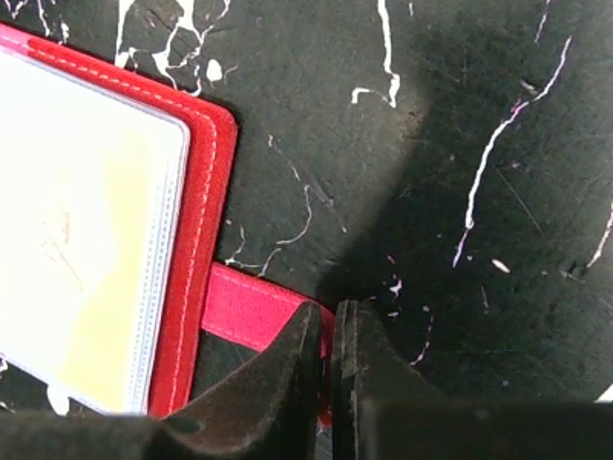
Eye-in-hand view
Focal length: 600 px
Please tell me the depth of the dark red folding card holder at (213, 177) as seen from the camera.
14.8 centimeters
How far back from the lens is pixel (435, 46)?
12.2 centimeters
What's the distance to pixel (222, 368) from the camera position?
17.2 centimeters
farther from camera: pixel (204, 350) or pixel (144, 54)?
pixel (204, 350)
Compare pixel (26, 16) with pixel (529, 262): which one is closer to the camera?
pixel (529, 262)
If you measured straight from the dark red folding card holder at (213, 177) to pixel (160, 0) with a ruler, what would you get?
4.1 centimeters
